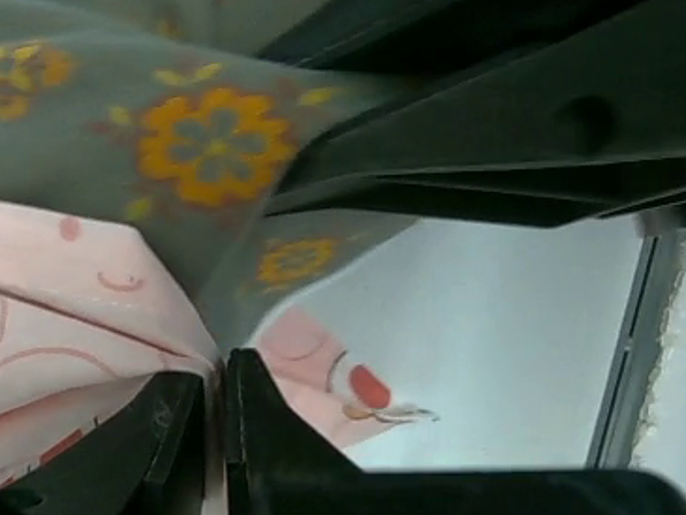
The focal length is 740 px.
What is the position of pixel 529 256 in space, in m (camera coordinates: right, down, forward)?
(0.079, 0.000, 0.328)

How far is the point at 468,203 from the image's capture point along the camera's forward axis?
0.509 ft

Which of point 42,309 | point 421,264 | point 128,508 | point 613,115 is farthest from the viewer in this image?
point 421,264

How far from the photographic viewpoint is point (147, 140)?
13.0cm

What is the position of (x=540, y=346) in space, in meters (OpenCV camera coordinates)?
(0.086, 0.040, 0.337)

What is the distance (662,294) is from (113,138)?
293 mm

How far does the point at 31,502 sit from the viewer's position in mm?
69

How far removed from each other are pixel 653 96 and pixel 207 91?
0.071 m

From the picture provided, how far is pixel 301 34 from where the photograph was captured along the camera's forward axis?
13.0 cm

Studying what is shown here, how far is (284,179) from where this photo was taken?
13.4cm

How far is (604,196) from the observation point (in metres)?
0.136

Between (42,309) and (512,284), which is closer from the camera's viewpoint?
(42,309)

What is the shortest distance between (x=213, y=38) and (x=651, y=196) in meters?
0.088

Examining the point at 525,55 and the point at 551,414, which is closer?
the point at 525,55

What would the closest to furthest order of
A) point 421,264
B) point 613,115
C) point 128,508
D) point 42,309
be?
point 128,508 → point 613,115 → point 42,309 → point 421,264

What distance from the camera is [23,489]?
7.5 cm

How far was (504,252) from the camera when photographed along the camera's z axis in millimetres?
323

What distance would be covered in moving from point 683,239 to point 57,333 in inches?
11.96

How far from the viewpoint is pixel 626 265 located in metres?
0.346

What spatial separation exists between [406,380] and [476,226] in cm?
7.1

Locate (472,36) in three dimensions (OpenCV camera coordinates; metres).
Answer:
(0.021, -0.037, 0.128)

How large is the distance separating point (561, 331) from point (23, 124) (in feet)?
0.868

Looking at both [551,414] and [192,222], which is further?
[551,414]
